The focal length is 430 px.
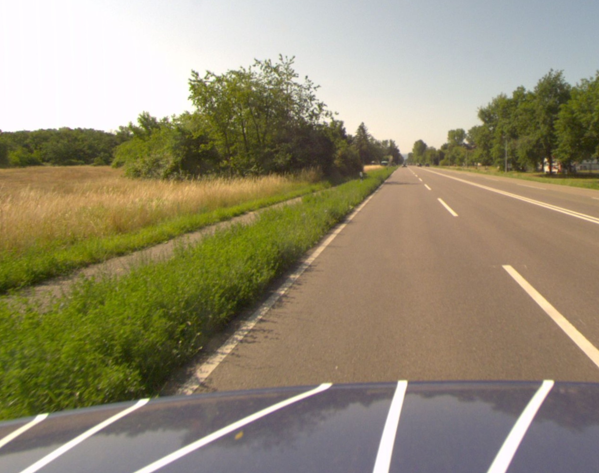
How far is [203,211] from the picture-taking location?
1409cm

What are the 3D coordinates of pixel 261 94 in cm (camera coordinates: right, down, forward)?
(-319, -1272, 3909)

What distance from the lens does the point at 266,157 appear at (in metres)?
35.5

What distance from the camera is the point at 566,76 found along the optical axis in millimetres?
48492

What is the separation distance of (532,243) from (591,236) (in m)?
1.45

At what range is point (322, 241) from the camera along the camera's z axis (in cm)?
955

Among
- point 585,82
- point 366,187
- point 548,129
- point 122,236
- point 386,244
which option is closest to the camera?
point 386,244

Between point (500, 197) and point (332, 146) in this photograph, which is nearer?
point (500, 197)

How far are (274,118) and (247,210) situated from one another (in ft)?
85.4

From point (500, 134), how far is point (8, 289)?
238ft

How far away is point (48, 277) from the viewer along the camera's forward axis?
786 centimetres

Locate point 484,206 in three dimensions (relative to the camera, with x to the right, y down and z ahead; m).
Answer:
(6.44, -0.96, 14.14)

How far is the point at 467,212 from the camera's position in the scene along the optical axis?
13020mm

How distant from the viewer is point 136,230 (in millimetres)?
12244

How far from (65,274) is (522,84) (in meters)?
73.6

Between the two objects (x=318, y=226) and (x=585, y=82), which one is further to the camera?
(x=585, y=82)

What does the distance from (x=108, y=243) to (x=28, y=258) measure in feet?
5.63

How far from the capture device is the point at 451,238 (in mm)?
8892

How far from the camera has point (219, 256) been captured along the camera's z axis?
23.5 ft

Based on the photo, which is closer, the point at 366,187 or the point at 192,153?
the point at 366,187

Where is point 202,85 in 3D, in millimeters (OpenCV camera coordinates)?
(-7348, -11983, 35392)

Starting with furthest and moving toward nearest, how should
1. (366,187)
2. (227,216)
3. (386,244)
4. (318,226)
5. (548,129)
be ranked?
(548,129)
(366,187)
(227,216)
(318,226)
(386,244)

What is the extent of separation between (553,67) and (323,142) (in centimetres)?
3833
